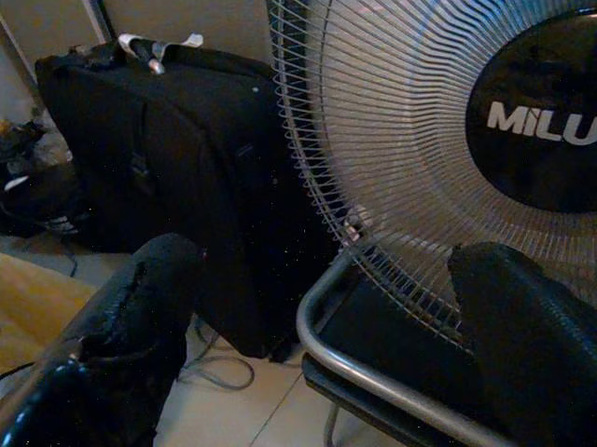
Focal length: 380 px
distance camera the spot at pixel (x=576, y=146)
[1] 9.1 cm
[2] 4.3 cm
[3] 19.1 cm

3

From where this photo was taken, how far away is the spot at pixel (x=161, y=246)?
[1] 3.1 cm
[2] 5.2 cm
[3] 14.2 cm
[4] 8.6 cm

4

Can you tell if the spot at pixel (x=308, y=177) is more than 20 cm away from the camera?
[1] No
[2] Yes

2

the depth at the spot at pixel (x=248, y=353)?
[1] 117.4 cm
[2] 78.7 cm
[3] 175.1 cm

2

